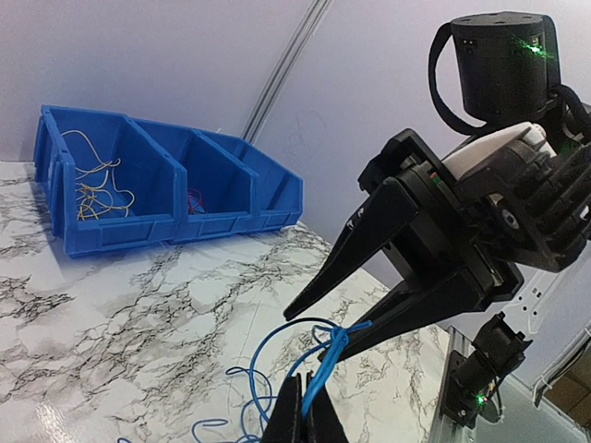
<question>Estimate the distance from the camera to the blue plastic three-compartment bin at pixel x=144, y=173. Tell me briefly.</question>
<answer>I'd estimate 40.1 cm.</answer>
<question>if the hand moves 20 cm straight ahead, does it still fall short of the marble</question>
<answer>nope</answer>
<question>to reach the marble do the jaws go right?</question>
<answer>nope</answer>
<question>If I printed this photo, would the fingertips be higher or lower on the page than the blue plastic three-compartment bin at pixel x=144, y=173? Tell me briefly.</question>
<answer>The fingertips are lower in the photo.</answer>
